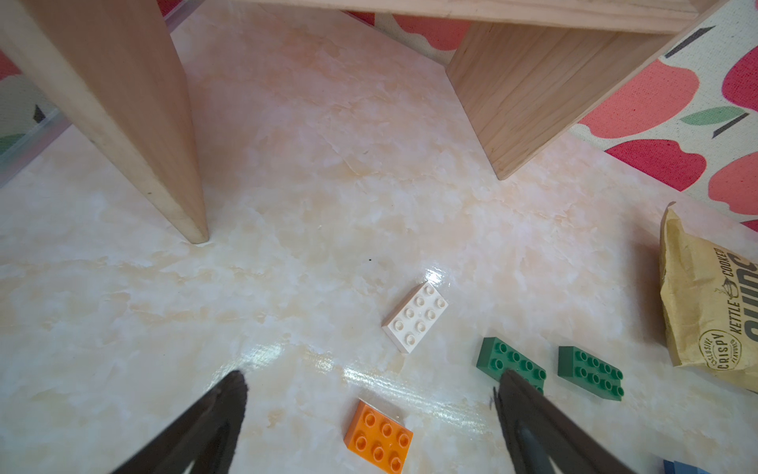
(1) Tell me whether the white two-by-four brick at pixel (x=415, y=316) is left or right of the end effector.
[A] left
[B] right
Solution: [B]
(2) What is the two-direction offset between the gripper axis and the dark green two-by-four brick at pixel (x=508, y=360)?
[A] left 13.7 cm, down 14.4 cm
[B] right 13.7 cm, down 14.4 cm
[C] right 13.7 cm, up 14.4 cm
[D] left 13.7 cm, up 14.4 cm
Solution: [B]
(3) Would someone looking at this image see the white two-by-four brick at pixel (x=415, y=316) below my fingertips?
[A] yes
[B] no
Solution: [B]
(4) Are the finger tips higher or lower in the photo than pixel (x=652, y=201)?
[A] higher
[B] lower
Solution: [B]
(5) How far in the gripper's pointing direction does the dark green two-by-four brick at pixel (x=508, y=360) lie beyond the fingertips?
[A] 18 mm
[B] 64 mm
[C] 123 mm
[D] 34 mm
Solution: [C]
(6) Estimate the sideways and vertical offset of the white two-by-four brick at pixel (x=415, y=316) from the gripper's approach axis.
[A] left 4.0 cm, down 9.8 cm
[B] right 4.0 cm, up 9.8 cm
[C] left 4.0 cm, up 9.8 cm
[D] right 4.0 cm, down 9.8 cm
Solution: [D]
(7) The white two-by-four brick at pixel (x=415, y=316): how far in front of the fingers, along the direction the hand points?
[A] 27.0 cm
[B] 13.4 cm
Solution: [B]
